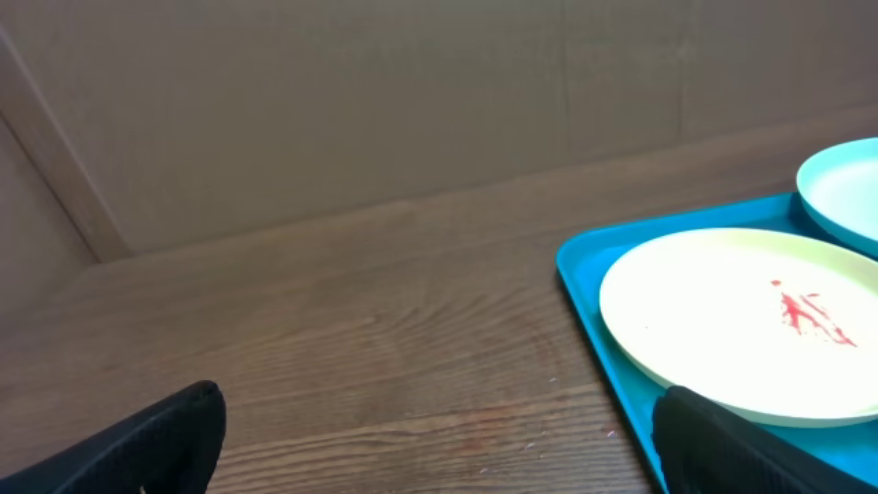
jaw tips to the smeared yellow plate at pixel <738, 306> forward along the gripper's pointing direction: 7.6 inches
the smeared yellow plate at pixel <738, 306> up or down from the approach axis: down
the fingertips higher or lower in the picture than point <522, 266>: lower
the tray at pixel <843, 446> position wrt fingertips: 8.1 inches to the right; 4.6 inches down; 3.4 inches forward
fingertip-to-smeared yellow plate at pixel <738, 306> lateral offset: 8.3 inches to the right
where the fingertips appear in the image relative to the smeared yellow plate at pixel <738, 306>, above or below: below
